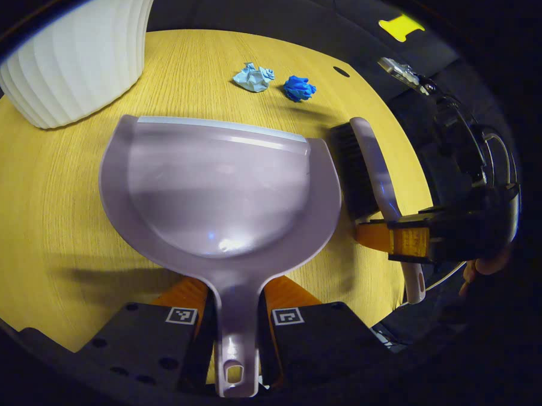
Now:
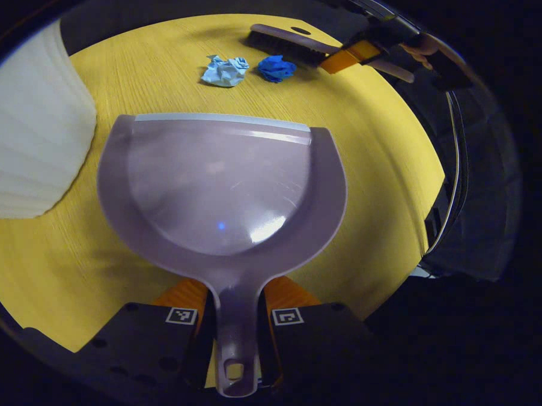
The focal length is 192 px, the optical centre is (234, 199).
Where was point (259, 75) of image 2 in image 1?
[282, 91]
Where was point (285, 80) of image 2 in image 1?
[303, 101]
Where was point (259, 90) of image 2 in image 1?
[277, 104]
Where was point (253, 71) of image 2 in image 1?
[278, 87]
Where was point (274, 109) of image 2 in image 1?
[283, 119]
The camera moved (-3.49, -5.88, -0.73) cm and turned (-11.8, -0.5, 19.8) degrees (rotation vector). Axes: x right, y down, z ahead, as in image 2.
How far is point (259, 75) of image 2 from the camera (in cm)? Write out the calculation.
In image 1: (282, 91)
Lens distortion: too large to triangulate
Estimated depth ≈ 22.2 cm
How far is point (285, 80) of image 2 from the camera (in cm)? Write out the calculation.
In image 1: (303, 101)
Lens distortion: too large to triangulate
Estimated depth ≈ 23.1 cm
